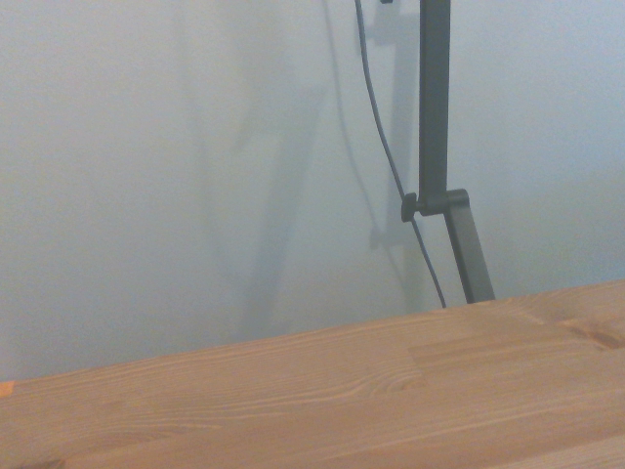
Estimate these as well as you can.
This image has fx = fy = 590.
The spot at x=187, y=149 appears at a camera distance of 75 centimeters.
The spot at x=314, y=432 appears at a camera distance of 44 centimeters.
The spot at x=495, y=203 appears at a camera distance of 92 centimeters.
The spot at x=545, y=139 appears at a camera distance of 88 centimeters.
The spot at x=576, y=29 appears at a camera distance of 80 centimeters.
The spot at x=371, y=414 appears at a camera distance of 45 centimeters.
